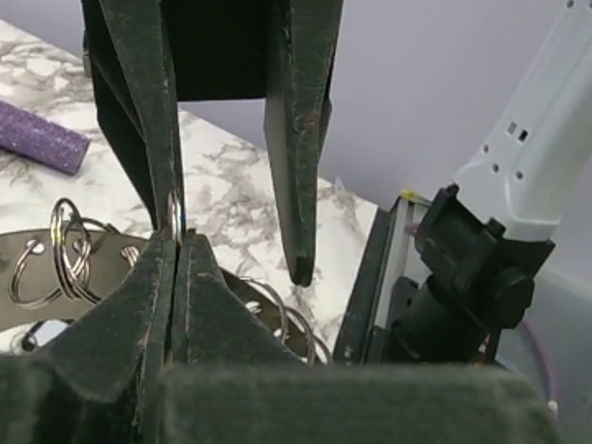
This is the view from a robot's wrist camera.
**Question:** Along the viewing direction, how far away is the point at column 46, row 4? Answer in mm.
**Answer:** The depth is 828 mm.

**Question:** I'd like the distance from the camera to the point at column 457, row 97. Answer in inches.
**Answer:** About 30.5 in from the camera.

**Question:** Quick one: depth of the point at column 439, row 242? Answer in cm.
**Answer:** I'd say 50.7 cm.

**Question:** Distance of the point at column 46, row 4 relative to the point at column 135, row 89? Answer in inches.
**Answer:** Around 30.9 in, point to point.

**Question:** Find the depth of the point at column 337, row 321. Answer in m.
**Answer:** Estimated at 0.564 m.

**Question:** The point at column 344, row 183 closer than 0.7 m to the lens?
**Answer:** no

